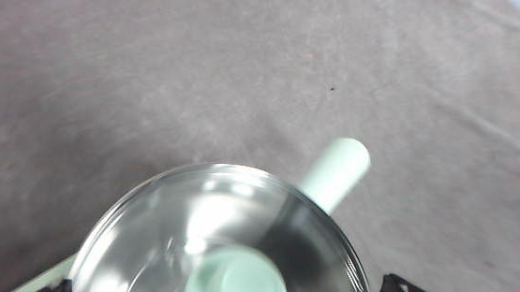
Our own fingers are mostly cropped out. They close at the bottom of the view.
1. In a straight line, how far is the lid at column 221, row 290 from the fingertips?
0.057 m
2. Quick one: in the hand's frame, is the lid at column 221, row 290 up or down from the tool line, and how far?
down 0.032 m
